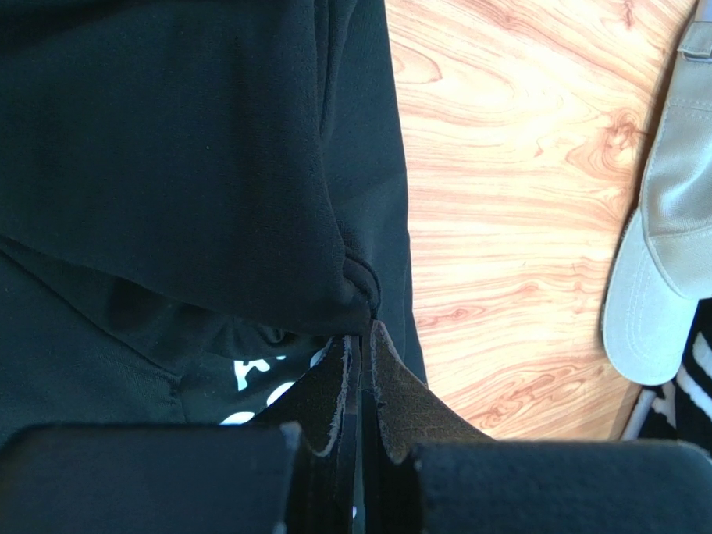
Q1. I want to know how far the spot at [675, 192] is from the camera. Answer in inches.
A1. 13.0in.

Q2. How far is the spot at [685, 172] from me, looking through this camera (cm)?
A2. 32.3cm.

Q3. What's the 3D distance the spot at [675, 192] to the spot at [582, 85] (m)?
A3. 0.119m.

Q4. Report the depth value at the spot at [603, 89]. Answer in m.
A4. 0.285m.

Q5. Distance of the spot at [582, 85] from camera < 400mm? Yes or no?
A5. Yes.

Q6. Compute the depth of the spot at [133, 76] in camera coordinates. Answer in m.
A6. 0.135m.

